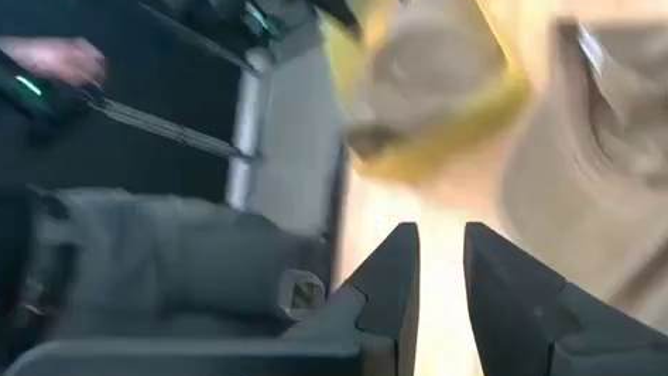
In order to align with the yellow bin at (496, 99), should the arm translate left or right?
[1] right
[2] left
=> [1]
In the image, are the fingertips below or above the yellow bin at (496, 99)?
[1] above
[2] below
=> [2]
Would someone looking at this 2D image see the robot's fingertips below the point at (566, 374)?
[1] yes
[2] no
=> [2]
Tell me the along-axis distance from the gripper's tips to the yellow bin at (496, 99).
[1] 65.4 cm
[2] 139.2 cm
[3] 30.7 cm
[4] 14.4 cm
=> [3]
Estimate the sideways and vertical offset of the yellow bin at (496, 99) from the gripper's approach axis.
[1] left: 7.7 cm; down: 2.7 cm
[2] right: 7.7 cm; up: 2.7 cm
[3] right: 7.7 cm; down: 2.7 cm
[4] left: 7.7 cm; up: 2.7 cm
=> [3]
